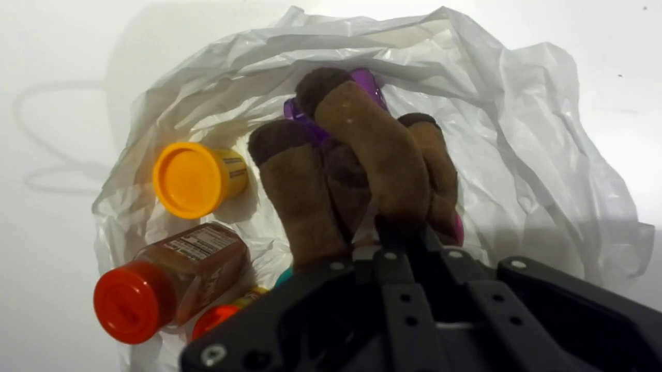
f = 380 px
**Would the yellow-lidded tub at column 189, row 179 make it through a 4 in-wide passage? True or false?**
true

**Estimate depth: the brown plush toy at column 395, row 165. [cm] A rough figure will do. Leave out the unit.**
14

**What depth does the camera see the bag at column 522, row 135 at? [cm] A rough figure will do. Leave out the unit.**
19

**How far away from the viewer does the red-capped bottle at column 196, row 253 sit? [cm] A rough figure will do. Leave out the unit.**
25

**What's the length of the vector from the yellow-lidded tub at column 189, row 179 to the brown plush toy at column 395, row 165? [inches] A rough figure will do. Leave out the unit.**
6

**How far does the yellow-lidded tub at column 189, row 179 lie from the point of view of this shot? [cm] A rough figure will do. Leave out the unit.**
25

